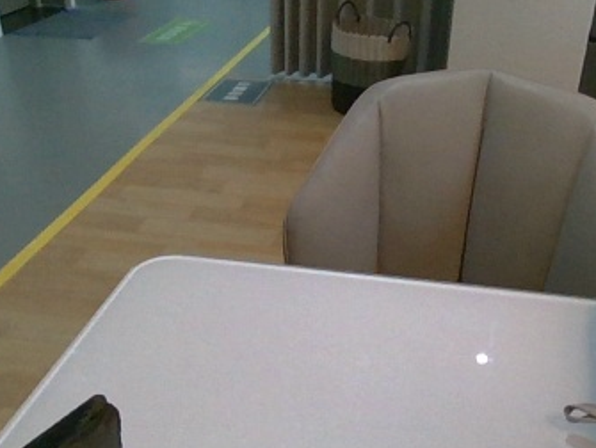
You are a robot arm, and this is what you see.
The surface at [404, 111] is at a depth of 88 cm.
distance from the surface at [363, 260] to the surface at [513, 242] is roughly 19 cm
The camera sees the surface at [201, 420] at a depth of 61 cm.
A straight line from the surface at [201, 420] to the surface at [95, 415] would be 54 cm long.
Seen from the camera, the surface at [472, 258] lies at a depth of 91 cm.
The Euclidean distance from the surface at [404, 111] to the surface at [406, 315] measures 27 cm.
